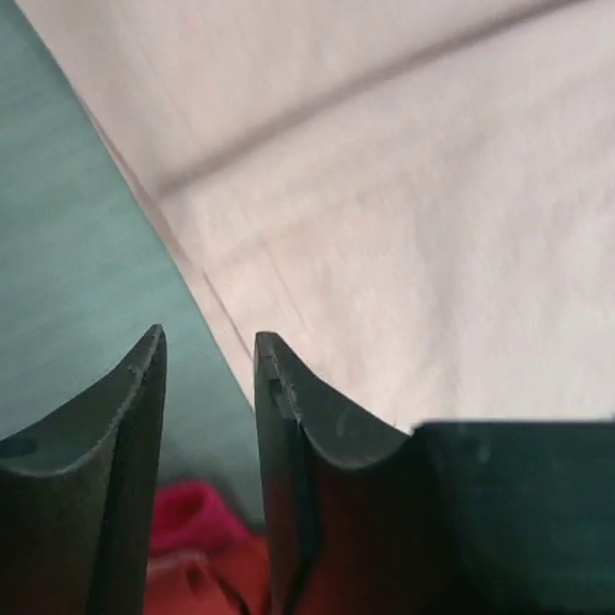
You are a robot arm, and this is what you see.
Determine whether the gripper lies to the right or left of the pink fabric at x=194, y=519 in image coordinates.
Answer:
Right
Quick check: is the cloth at x=394, y=135 on the right side of the gripper?
Answer:
Yes
Up or down in the image: which way must the pink fabric at x=194, y=519 move to reach the cloth at x=394, y=135?
Answer:
Up
